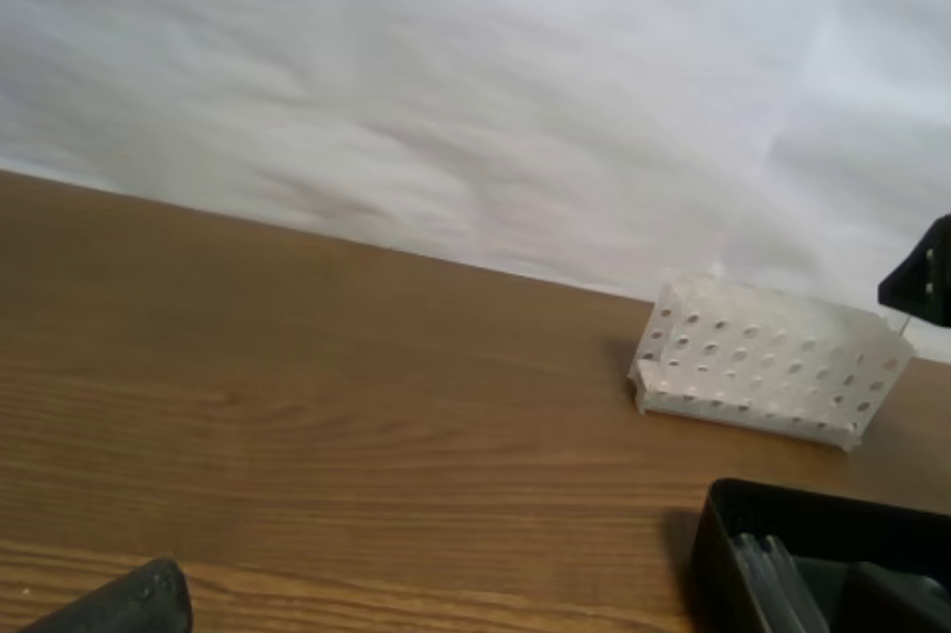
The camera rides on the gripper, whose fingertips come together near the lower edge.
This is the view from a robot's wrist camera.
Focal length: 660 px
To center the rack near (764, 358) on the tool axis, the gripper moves 0.18 meters to the right and 0.14 meters down.
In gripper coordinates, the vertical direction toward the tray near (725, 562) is down.
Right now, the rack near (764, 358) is 0.43 meters from the gripper tips.
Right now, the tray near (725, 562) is 0.26 meters from the gripper tips.
